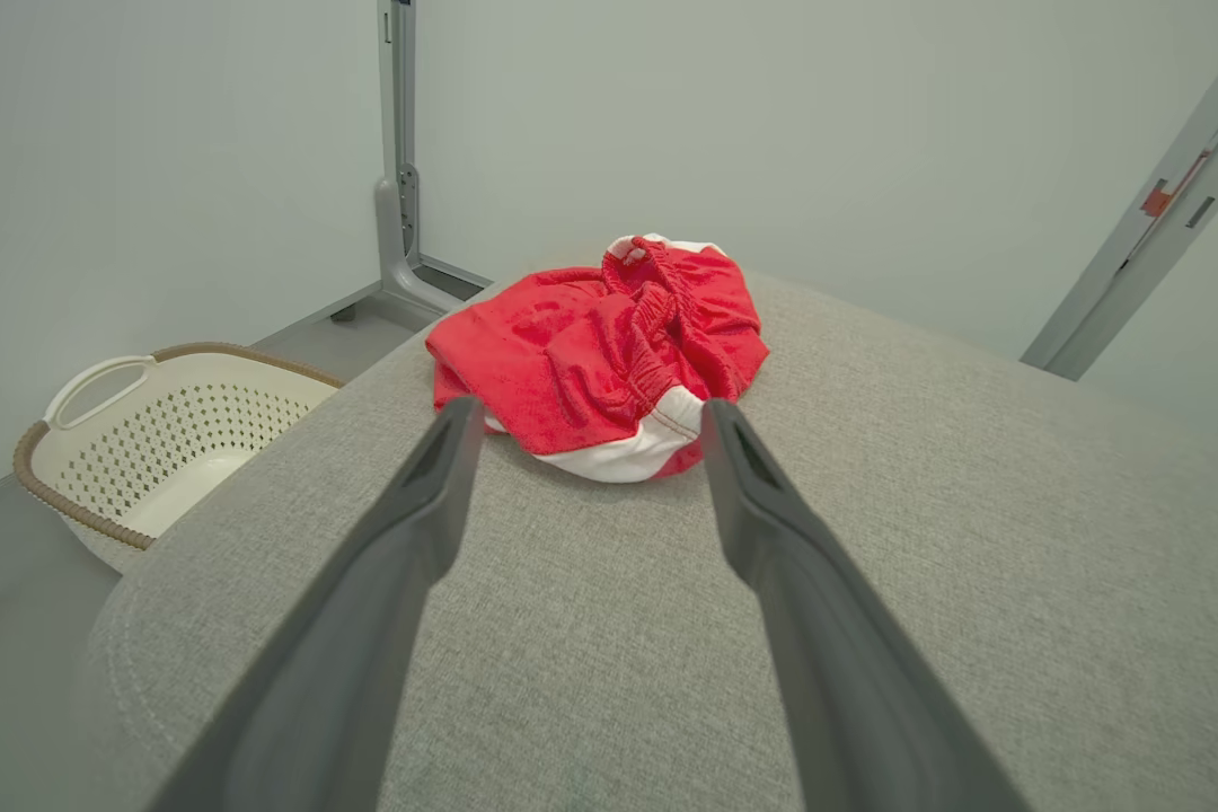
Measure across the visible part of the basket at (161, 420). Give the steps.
Actual span ≈ 23.6 cm
Edges: (57, 511), (246, 348)
Span in pixels = √((246 - 57)² + (511 - 348)²) = 250 px
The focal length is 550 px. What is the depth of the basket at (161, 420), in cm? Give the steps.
Depth = focal length · actual span / span in pixels = 550 · 23.6 / 250 = 51.9 cm
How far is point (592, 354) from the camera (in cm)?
27.5
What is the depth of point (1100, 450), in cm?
33.2
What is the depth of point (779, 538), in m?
0.074
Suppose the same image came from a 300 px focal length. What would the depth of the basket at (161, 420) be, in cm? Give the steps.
Depth = focal length · actual span / span in pixels = 300 · 23.6 / 250 = 28.3 cm
